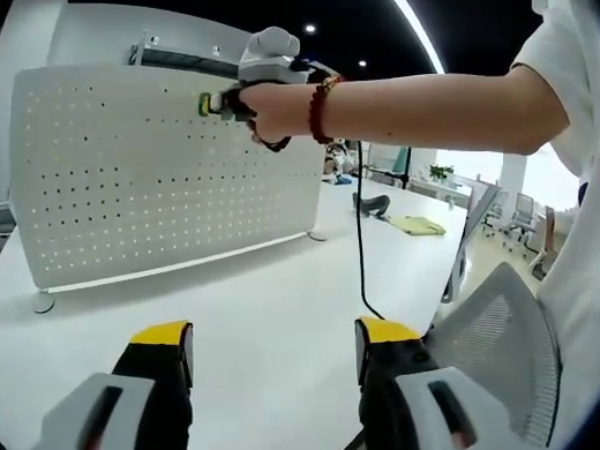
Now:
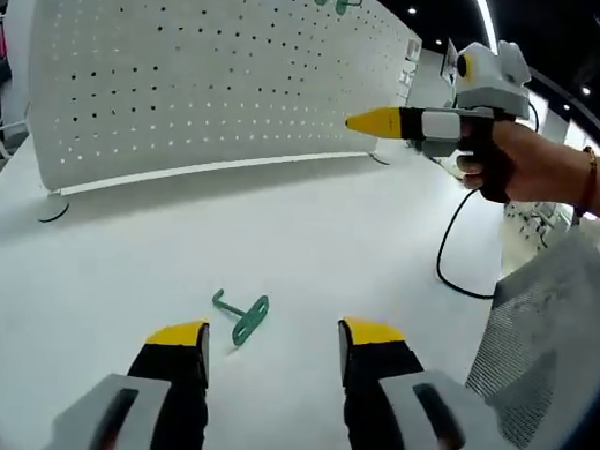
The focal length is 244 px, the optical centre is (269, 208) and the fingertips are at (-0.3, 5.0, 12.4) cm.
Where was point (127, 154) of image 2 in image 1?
[100, 262]
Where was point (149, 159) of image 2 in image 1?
[118, 266]
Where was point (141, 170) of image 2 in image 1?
[114, 274]
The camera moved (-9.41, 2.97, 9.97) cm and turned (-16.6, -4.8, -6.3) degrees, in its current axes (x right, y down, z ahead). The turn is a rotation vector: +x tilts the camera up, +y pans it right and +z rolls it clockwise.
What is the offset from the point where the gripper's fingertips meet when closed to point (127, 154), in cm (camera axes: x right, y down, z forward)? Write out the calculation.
In image 1: (100, 262)
Lens distortion: too large to triangulate
Depth ≈ 27.7 cm
Right of the camera ≈ -18.7 cm
Down from the camera ≈ -7.1 cm
Offset = (right, down, depth) − fingertips = (-18.7, -7.1, 27.7) − (-0.3, 5.0, 12.4) = (-18.4, -12.1, 15.3) cm
Between the fingers? no
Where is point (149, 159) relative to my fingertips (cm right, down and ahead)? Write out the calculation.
In image 1: (118, 266)
Lens distortion: too large to triangulate
Depth ≈ 30.1 cm
Right of the camera ≈ -16.4 cm
Down from the camera ≈ -6.6 cm
Offset = (right, down, depth) − fingertips = (-16.4, -6.6, 30.1) − (-0.3, 5.0, 12.4) = (-16.1, -11.6, 17.7) cm
Between the fingers? no
